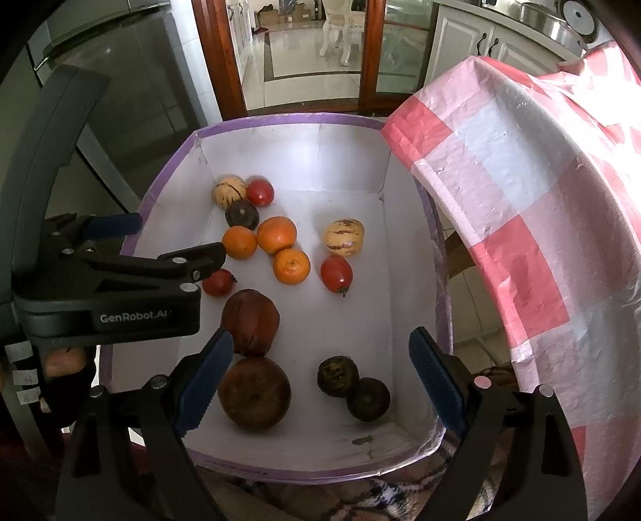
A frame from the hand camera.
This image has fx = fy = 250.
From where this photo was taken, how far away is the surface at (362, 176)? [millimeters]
308

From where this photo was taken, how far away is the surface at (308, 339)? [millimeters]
247

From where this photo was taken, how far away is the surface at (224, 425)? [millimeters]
192

